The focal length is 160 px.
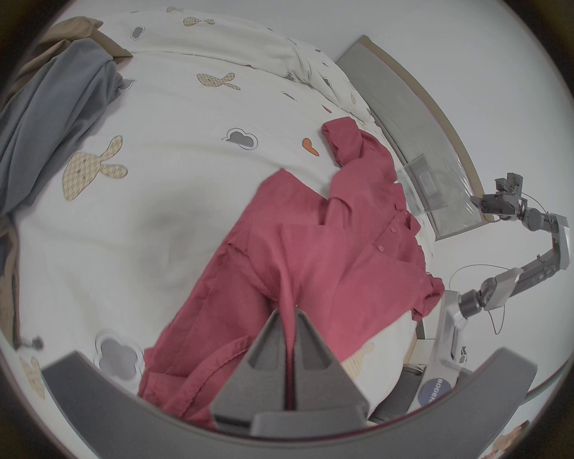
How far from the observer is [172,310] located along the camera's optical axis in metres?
0.096

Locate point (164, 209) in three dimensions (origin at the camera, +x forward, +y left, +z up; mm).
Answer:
(115, 108, 18)

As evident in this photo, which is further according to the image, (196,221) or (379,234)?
(379,234)

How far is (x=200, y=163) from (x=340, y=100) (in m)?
0.575

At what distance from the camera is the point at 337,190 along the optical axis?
0.191m

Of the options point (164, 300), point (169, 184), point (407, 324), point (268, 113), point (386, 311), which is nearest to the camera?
point (164, 300)

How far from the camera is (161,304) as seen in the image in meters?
0.093

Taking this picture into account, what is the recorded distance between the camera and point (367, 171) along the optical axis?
0.742 feet

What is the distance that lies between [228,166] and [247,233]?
88 mm

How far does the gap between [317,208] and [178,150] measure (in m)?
0.173

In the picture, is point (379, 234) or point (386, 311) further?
point (379, 234)

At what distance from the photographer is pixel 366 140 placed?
259mm

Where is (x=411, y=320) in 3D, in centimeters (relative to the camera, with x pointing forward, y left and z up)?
(29.7, -32.1, -23.5)

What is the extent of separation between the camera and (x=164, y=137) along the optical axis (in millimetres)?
129

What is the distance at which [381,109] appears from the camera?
761 mm

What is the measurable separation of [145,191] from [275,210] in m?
0.127

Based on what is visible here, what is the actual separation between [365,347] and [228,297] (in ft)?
0.748

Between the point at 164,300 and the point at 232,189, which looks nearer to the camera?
the point at 164,300

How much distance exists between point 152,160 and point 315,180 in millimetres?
213

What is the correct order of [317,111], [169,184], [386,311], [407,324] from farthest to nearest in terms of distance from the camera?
[317,111]
[407,324]
[386,311]
[169,184]

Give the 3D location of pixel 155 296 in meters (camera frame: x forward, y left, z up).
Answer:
(0.092, 0.102, -0.052)

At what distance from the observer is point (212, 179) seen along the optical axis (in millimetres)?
147

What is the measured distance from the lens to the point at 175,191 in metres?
0.124
